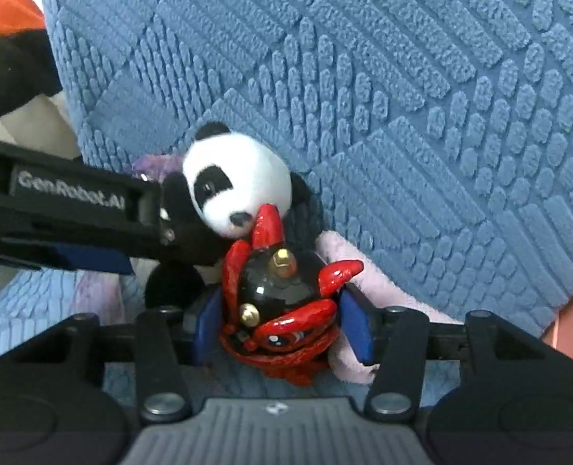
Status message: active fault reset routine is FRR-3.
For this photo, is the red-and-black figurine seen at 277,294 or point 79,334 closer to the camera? point 79,334
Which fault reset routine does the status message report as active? The active fault reset routine is FRR-3.
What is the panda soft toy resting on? It is resting on a blue textured fabric.
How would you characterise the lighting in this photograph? The scene is evenly lit, without deep shadows across the fabric.
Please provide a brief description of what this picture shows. The picture shows a black gripper in front of a shiny red, black and gold object and a panda soft toy, with other soft-looking items nearby on a blue textured fabric.
